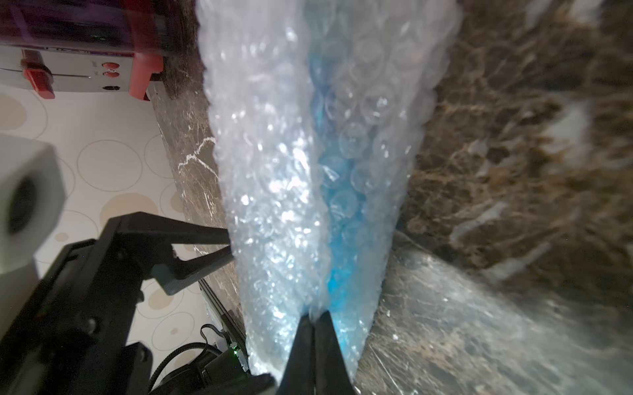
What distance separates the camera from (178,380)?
0.354 m

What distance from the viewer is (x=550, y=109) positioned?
0.060 metres

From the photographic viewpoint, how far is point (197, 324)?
67.1 cm

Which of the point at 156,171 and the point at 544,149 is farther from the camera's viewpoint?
the point at 156,171

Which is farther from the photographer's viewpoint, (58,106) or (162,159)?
(162,159)

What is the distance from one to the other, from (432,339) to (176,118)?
15.81 inches

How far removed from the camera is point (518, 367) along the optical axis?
0.276 ft

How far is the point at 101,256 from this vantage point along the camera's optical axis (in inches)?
4.82

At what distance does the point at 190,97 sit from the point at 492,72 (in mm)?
302

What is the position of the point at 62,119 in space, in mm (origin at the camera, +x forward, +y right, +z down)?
(422, -482, -137)

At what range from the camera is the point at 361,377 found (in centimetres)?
16.3

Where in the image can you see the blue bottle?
(332, 211)

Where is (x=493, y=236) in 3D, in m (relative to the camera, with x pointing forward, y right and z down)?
(0.078, 0.063, 0.013)

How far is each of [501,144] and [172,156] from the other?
20.27 inches

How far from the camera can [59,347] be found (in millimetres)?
98

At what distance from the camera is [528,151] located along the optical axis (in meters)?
0.066

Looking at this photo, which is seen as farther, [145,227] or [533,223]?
[145,227]
